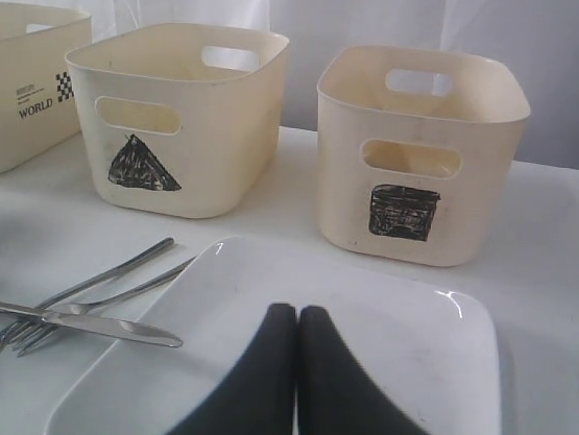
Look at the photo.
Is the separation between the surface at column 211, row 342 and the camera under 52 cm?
Yes.
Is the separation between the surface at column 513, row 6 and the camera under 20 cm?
No.
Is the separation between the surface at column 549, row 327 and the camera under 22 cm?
No.
